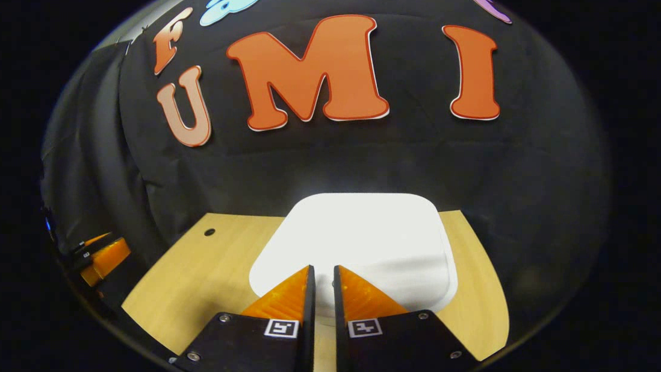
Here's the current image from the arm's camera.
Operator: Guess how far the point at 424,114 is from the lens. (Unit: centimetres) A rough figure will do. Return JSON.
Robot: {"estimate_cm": 37}
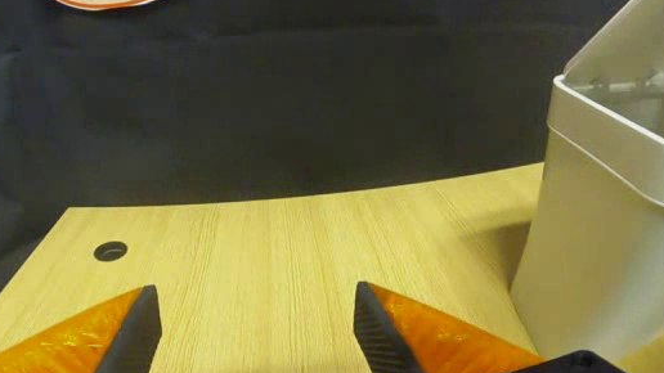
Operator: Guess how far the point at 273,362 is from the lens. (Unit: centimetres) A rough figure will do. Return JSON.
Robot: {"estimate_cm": 39}
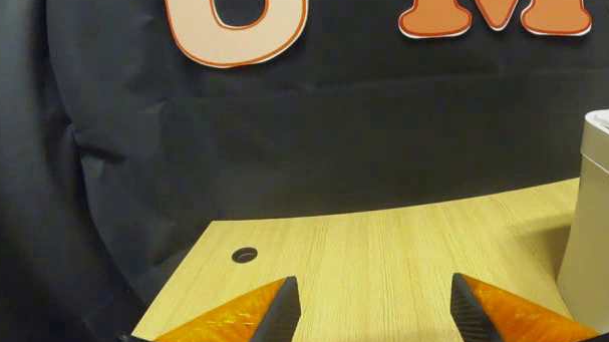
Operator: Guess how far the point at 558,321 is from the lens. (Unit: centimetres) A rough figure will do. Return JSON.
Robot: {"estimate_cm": 7}
